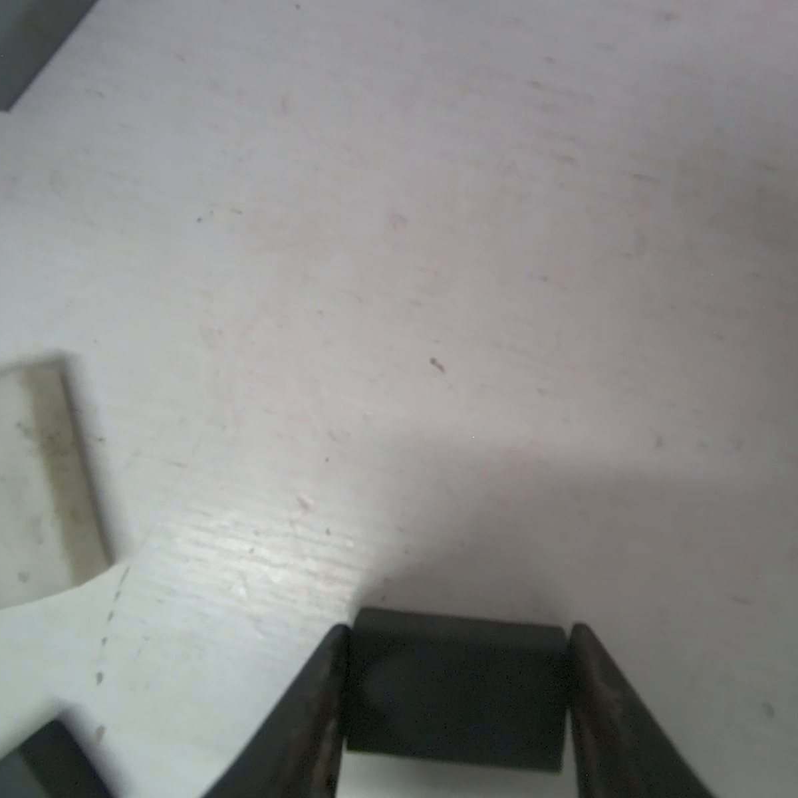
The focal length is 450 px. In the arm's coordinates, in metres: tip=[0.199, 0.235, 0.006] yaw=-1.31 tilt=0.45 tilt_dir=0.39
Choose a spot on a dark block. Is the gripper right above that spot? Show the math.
Dark block: at (454, 685)
Where the gripper would land: (454, 651)
Error right in the image ≈ 0.001 m
Error up in the image ≈ 0.001 m
Image right, in the arm's axes = (cos(yaw), sin(yaw)) = (cos(-1.31), sin(-1.31)) = (0.258, -0.966)
Image up, in the arm's axes = (-sin(yaw), cos(yaw)) = (0.966, 0.258)
Move = error right × image right + error up × image up = 0.001 × (0.258, -0.966) + 0.001 × (0.966, 0.258) = (0.001, -0.001) m
New position = tip + move = (0.199, 0.235) + (0.001, -0.001) = (0.200, 0.234) m
Distance to move = √(0.001² + (-0.001)²) = 0.001 m
Lined up (within 0.02 m)? 0.001 < 0.02, so yes
